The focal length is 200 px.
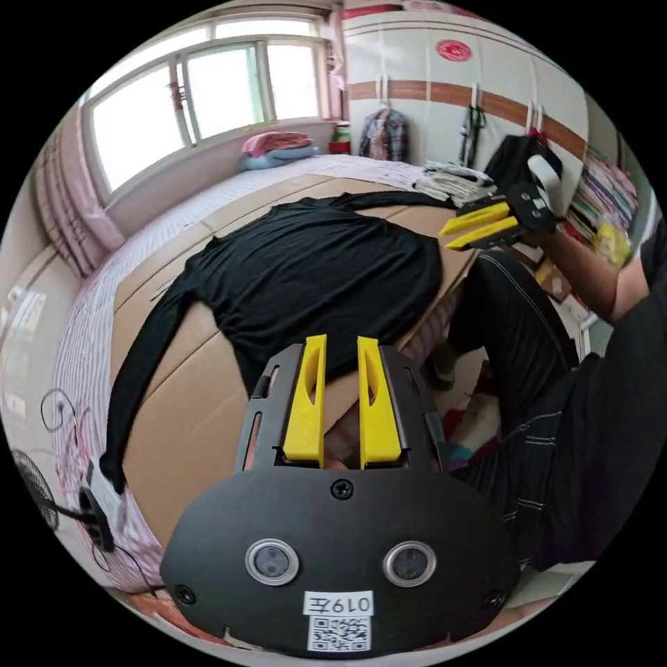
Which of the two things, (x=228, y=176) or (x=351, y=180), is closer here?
(x=351, y=180)

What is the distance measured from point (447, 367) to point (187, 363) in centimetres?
113.6

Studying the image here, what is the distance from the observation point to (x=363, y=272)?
0.49 m

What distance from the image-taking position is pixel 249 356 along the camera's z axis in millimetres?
374

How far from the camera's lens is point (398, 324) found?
394 mm

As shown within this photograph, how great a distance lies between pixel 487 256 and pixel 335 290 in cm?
51.3

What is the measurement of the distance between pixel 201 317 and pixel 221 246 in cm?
37.6

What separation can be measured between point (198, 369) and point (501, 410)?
87.6 cm

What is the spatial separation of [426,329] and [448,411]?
849 mm

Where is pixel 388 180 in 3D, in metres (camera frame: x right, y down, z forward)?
(0.356, -1.081, 1.059)

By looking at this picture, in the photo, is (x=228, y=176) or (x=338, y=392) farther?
(x=228, y=176)

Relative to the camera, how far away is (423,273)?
1.553 feet

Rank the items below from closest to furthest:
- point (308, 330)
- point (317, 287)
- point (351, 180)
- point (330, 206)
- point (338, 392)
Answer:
point (338, 392), point (308, 330), point (317, 287), point (330, 206), point (351, 180)

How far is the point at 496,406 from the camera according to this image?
52.0 centimetres

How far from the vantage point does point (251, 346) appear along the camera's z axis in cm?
38.0

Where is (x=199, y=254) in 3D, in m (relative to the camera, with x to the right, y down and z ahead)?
(-0.552, -0.337, 0.636)

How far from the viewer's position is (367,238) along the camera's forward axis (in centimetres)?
56.8

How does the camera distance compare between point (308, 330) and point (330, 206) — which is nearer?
point (308, 330)

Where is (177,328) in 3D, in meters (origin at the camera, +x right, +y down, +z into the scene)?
(-0.443, -0.027, 0.440)

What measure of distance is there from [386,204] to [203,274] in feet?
2.59

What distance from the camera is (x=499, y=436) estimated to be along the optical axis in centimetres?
45.6

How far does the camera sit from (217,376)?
357 millimetres

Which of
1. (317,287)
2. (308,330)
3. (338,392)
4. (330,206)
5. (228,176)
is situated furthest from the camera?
(228,176)
